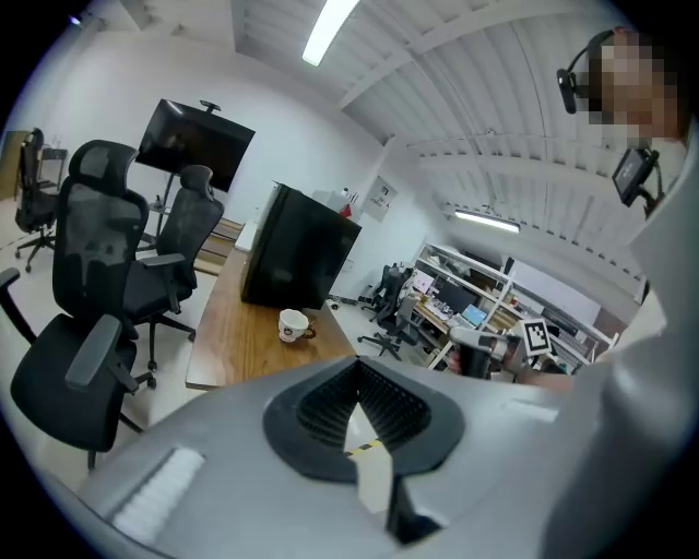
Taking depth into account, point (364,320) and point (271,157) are 273cm apart.
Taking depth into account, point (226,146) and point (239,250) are 122cm apart.
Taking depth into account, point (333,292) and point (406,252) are 176cm apart.
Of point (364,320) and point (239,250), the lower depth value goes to point (239,250).
